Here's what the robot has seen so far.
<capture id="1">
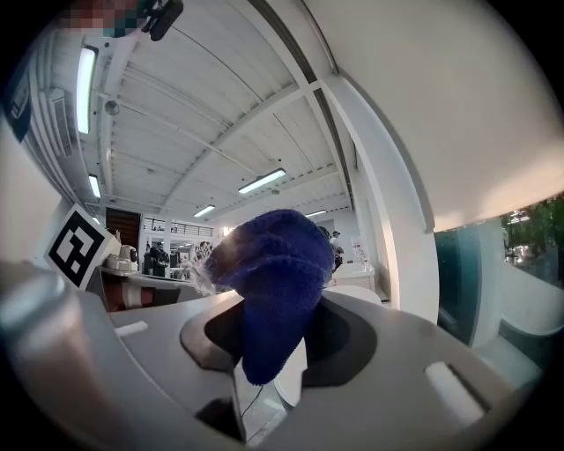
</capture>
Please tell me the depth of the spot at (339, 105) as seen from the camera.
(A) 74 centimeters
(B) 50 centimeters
A
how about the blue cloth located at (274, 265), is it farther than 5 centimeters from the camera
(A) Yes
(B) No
A
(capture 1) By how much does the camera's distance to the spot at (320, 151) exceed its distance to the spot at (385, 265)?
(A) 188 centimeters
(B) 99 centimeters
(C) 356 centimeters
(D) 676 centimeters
B
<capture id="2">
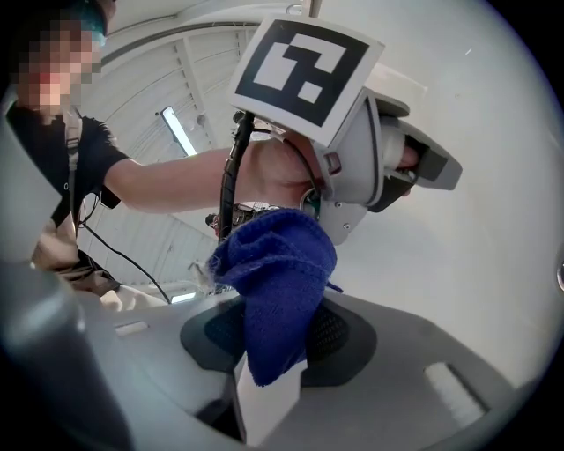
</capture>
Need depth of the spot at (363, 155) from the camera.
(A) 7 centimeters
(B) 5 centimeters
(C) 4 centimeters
A
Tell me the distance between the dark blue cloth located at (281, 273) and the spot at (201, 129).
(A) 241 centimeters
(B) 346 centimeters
B
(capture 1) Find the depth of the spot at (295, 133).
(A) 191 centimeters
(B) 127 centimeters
A
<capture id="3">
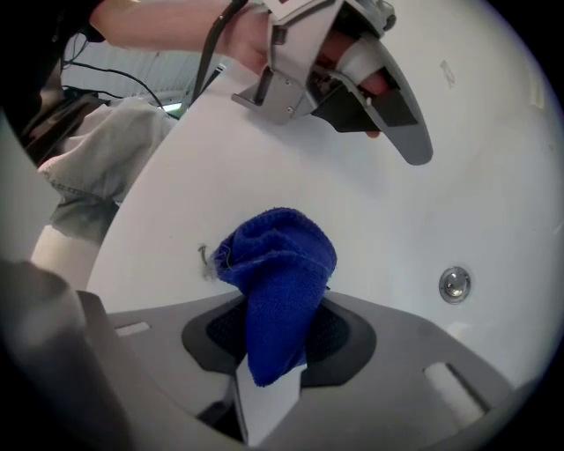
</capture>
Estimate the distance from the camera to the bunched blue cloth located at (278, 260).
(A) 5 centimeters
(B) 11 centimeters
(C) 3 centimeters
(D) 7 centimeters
D
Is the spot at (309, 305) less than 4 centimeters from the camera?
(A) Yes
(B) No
B
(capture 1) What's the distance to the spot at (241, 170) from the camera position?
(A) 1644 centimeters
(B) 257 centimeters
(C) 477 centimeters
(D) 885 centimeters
B
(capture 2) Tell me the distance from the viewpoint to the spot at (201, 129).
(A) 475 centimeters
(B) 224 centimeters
B
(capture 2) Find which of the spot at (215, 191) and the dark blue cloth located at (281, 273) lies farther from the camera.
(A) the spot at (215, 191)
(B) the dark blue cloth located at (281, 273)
A
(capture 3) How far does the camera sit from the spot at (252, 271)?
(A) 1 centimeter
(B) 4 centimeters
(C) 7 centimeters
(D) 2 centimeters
C
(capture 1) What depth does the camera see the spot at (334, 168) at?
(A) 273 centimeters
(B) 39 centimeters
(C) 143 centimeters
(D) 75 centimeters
A
